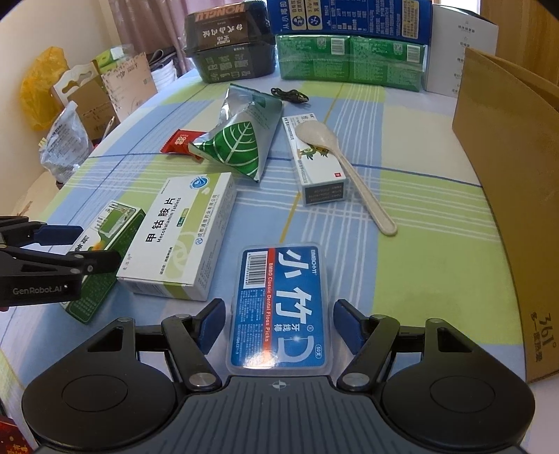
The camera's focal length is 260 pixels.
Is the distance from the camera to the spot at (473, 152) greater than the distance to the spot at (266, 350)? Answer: Yes.
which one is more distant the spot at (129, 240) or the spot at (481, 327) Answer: The spot at (129, 240).
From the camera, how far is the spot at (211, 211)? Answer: 8.0 inches.
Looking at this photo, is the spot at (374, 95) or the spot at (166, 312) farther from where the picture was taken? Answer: The spot at (374, 95).
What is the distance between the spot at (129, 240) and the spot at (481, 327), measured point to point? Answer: 11.4 inches.
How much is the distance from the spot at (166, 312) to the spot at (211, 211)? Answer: 3.4 inches.
